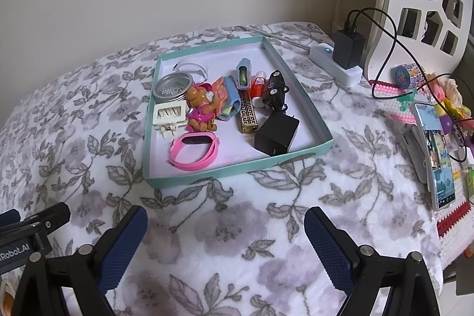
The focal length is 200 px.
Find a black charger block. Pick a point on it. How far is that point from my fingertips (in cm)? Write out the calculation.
Where the fingertips would meet: at (225, 205), depth ≈ 12.9 cm
Black charger block: at (274, 137), depth ≈ 23.0 cm
Forward = object depth − fingertip depth = 23.0 − 12.9 = 10.1 cm
Right of the fingertips ≈ 5.7 cm
Down from the fingertips ≈ -5.0 cm
Total distance = √(forward² + right² + down²) = √(10.1² + 5.7² + (-5.0)²) = 12.6 cm
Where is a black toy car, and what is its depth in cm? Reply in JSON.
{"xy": [276, 89], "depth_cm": 25.3}
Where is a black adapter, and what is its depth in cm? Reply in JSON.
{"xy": [349, 42], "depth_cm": 25.3}
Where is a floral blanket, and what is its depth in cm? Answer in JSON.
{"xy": [226, 267], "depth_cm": 18.4}
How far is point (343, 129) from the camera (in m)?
0.260
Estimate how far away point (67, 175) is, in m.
0.277
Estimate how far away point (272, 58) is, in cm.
36.7
